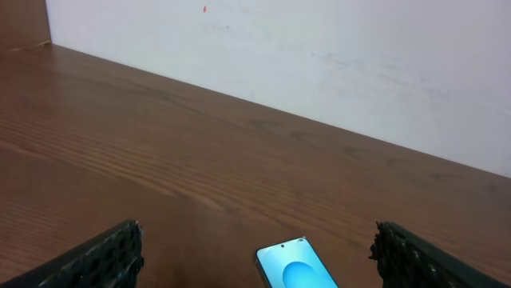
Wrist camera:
To bring the tool in line with the smartphone at <291, 267>, nudge it right.
